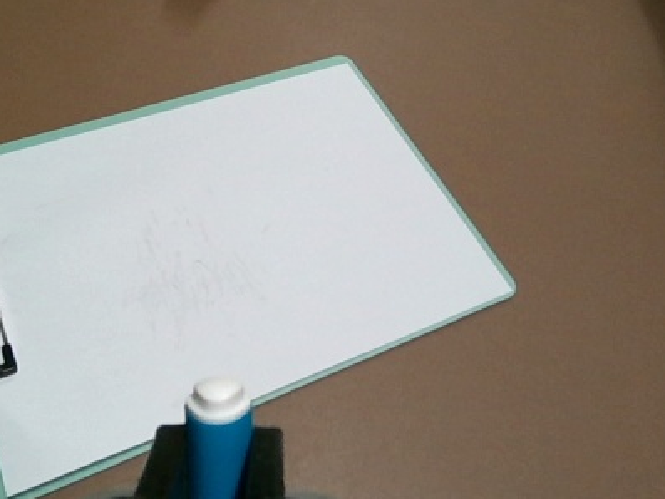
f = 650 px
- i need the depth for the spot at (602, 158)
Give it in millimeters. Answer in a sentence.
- It's 479 mm away.
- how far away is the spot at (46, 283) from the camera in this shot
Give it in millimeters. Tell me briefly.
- Close to 351 mm.
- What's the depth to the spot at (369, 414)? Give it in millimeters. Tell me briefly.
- Somewhere near 347 mm.
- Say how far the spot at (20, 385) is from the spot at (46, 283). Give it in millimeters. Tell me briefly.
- About 61 mm, straight-line.
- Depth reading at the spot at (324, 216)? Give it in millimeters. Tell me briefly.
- 409 mm, roughly.
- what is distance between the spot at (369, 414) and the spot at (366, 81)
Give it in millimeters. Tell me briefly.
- Estimated: 251 mm.
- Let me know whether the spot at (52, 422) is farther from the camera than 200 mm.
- yes
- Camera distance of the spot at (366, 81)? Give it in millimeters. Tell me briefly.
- Looks like 482 mm.
